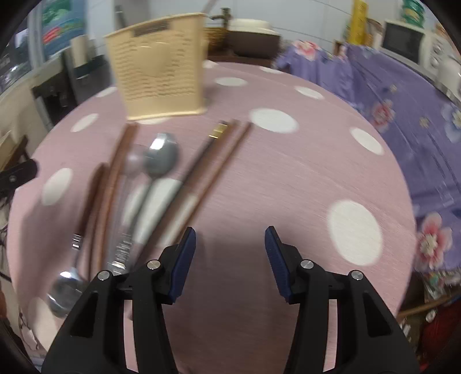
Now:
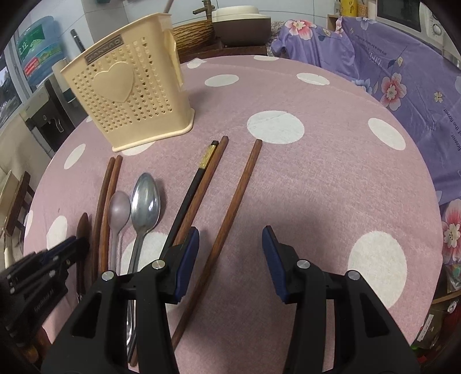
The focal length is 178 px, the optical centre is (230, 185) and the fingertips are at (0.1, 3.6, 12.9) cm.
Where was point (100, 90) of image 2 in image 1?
[138, 61]
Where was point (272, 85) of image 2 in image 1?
[274, 92]
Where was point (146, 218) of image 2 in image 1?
[162, 165]
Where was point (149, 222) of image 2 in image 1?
[164, 169]
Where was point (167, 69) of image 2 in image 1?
[198, 59]
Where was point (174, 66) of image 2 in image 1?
[200, 59]
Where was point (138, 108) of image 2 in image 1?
[165, 85]
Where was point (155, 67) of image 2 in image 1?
[190, 54]
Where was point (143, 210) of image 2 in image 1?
[160, 159]
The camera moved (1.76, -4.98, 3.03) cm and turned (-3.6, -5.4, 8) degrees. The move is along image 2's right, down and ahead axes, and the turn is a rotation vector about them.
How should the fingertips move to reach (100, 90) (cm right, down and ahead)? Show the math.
Match in image 1: (138, 61)
Lens distortion: too large to triangulate
Estimated depth ~ 14.1 cm
Right of the camera ~ -15.0 cm
Down from the camera ~ -11.1 cm
From the fingertips = (right, down, depth) - fingertips = (-15.0, -11.1, 14.1) - (0.1, 3.6, 12.9) = (-15.1, -14.7, 1.2) cm
Between the fingers? no
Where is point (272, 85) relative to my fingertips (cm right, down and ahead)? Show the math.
Match in image 1: (274, 92)
Lens distortion: too large to triangulate
Estimated depth ~ 27.0 cm
Right of the camera ~ 7.3 cm
Down from the camera ~ -17.6 cm
From the fingertips = (right, down, depth) - fingertips = (7.3, -17.6, 27.0) - (0.1, 3.6, 12.9) = (7.2, -21.2, 14.1) cm
Between the fingers? no
